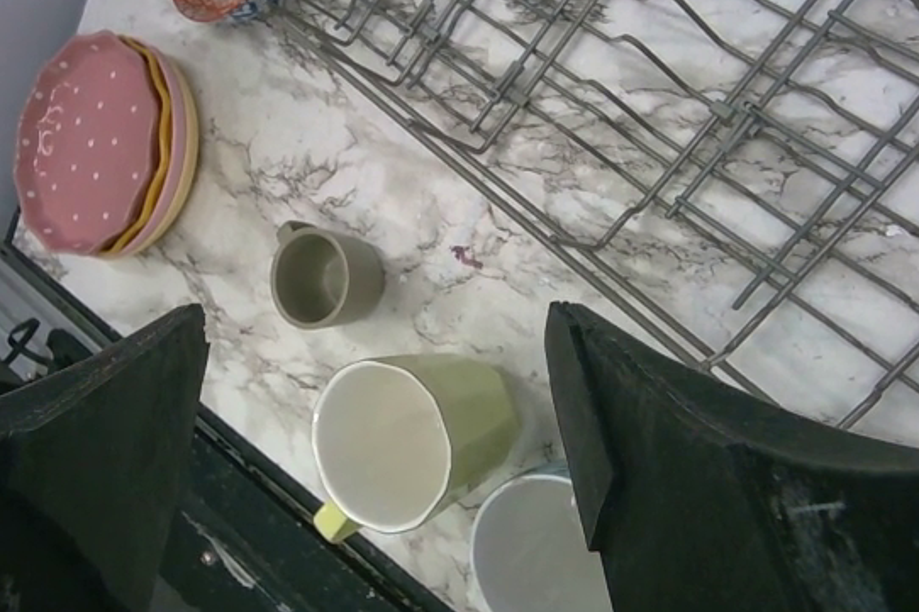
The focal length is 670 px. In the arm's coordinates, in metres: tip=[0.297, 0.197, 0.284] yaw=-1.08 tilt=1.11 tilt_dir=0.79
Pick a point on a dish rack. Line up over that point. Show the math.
Dish rack: at (658, 29)
Spot straight below the gripper: (645, 324)
Offset right in the image ≈ 0.021 m
Offset up in the image ≈ 0.169 m
Image right, in the arm's axes = (cos(yaw), sin(yaw)) = (cos(-1.08), sin(-1.08)) = (0.471, -0.882)
Image up, in the arm's axes = (-sin(yaw), cos(yaw)) = (0.882, 0.471)
Move = offset right × image right + offset up × image up = 0.021 × (0.471, -0.882) + 0.169 × (0.882, 0.471) = (0.159, 0.061) m
Target = tip + move = (0.297, 0.197) + (0.159, 0.061) = (0.456, 0.258) m
Distance to move = √(0.159² + 0.061²) = 0.170 m
Already lined up (within 0.02 m)? 0.170 ≥ 0.02, so no
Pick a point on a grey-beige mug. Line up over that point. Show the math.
Grey-beige mug: at (326, 272)
Spot straight below the gripper: (645, 324)
Offset right in the image ≈ -0.218 m
Offset up in the image ≈ 0.044 m
Image right, in the arm's axes = (cos(yaw), sin(yaw)) = (cos(-1.08), sin(-1.08)) = (0.471, -0.882)
Image up, in the arm's axes = (-sin(yaw), cos(yaw)) = (0.882, 0.471)
Move = offset right × image right + offset up × image up = -0.218 × (0.471, -0.882) + 0.044 × (0.882, 0.471) = (-0.064, 0.213) m
Target = tip + move = (0.297, 0.197) + (-0.064, 0.213) = (0.233, 0.410) m
Distance to move = √((-0.064)² + 0.213²) = 0.222 m
Already lined up (within 0.02 m)? 0.222 ≥ 0.02, so no
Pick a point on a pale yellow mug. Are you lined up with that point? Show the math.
Pale yellow mug: at (409, 429)
Spot straight below the gripper: (645, 324)
Offset right in the image ≈ -0.110 m
Offset up in the image ≈ -0.053 m
Image right, in the arm's axes = (cos(yaw), sin(yaw)) = (cos(-1.08), sin(-1.08)) = (0.471, -0.882)
Image up, in the arm's axes = (-sin(yaw), cos(yaw)) = (0.882, 0.471)
Move = offset right × image right + offset up × image up = -0.110 × (0.471, -0.882) + (-0.053) × (0.882, 0.471) = (-0.099, 0.072) m
Target = tip + move = (0.297, 0.197) + (-0.099, 0.072) = (0.198, 0.269) m
Distance to move = √((-0.099)² + 0.072²) = 0.122 m
Lined up (within 0.02 m)? 0.122 ≥ 0.02, so no
